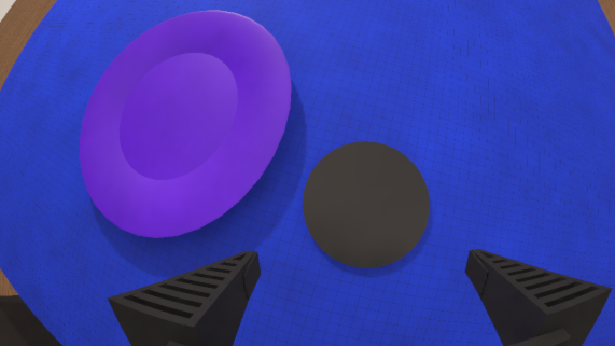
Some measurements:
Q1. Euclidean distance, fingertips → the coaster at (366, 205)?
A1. The gap between the jaw tips and the coaster is about 8.9cm.

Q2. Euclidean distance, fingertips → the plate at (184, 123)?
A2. The gap between the jaw tips and the plate is about 19.5cm.

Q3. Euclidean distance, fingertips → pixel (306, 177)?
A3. The gap between the jaw tips and pixel (306, 177) is about 10.8cm.

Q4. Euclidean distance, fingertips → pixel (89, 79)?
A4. The gap between the jaw tips and pixel (89, 79) is about 36.7cm.

